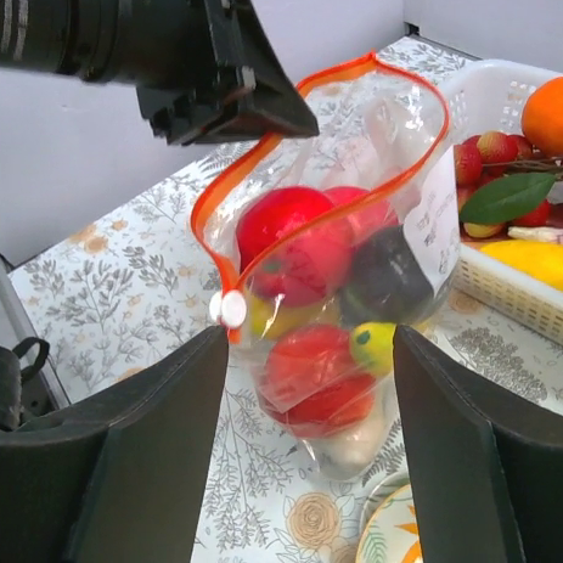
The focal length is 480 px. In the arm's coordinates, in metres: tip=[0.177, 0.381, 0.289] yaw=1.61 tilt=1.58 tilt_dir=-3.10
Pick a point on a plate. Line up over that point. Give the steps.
Plate: at (389, 539)
Going straight down, the gripper lands at: (365, 514)
Offset right in the image ≈ 0.014 m
Offset up in the image ≈ -0.012 m
Image right, in the arm's axes = (cos(yaw), sin(yaw)) = (cos(1.61), sin(1.61)) = (-0.039, 0.999)
Image up, in the arm's axes = (-sin(yaw), cos(yaw)) = (-0.999, -0.039)
Move = offset right × image right + offset up × image up = 0.014 × (-0.039, 0.999) + (-0.012) × (-0.999, -0.039) = (0.011, 0.014) m
Target = tip + move = (0.177, 0.381) + (0.011, 0.014) = (0.188, 0.395) m
Distance to move = √(0.011² + 0.014²) = 0.018 m
Already lined up (within 0.02 m)? 0.018 < 0.02, so yes
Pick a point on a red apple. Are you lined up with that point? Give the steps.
Red apple: at (378, 215)
Going straight down, the gripper lands at: (365, 514)
Offset right in the image ≈ 0.027 m
Offset up in the image ≈ 0.091 m
Image right, in the arm's axes = (cos(yaw), sin(yaw)) = (cos(1.61), sin(1.61)) = (-0.039, 0.999)
Image up, in the arm's axes = (-sin(yaw), cos(yaw)) = (-0.999, -0.039)
Move = offset right × image right + offset up × image up = 0.027 × (-0.039, 0.999) + 0.091 × (-0.999, -0.039) = (-0.092, 0.023) m
Target = tip + move = (0.177, 0.381) + (-0.092, 0.023) = (0.085, 0.404) m
Distance to move = √((-0.092)² + 0.023²) = 0.095 m
Lined up (within 0.02 m)? 0.095 ≥ 0.02, so no
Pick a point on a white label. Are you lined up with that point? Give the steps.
White label: at (432, 237)
Going straight down, the gripper lands at: (365, 514)
Offset right in the image ≈ 0.054 m
Offset up in the image ≈ 0.097 m
Image right, in the arm's axes = (cos(yaw), sin(yaw)) = (cos(1.61), sin(1.61)) = (-0.039, 0.999)
Image up, in the arm's axes = (-sin(yaw), cos(yaw)) = (-0.999, -0.039)
Move = offset right × image right + offset up × image up = 0.054 × (-0.039, 0.999) + 0.097 × (-0.999, -0.039) = (-0.099, 0.050) m
Target = tip + move = (0.177, 0.381) + (-0.099, 0.050) = (0.078, 0.431) m
Distance to move = √((-0.099)² + 0.050²) = 0.111 m
Lined up (within 0.02 m)? 0.111 ≥ 0.02, so no
